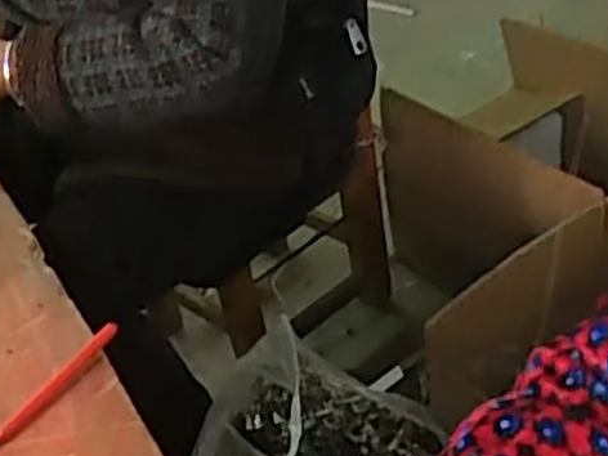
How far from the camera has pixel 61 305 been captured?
2.094 feet

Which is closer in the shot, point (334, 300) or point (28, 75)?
point (28, 75)

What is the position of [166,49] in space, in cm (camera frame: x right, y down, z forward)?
(-12.2, -15.9, 80.0)

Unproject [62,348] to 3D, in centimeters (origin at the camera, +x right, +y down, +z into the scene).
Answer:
(-16.3, 8.1, 59.7)

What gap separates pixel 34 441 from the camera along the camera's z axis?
0.538 meters

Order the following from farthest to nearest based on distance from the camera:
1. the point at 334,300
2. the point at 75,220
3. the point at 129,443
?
the point at 334,300 → the point at 75,220 → the point at 129,443

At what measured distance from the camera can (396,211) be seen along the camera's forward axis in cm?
132.4

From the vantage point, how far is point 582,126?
1.321 m

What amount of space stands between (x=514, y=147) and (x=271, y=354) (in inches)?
22.58

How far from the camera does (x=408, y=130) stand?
4.010 feet

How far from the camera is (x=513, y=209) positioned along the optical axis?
1366mm

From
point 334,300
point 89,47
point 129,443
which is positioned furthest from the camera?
point 334,300

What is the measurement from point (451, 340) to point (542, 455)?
1.851 ft

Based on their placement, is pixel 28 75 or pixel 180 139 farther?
pixel 180 139

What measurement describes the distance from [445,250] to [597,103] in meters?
0.296

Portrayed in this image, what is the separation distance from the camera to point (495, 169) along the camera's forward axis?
131.7 cm

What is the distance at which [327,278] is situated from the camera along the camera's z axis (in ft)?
4.809

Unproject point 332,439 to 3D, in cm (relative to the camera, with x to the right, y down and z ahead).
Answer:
(2.9, 21.7, 93.4)

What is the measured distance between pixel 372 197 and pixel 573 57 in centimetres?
40.2

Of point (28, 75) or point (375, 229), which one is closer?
point (28, 75)

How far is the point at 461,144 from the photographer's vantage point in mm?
1274

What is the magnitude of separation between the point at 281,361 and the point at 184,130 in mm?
256

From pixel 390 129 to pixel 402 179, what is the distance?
9.6 cm
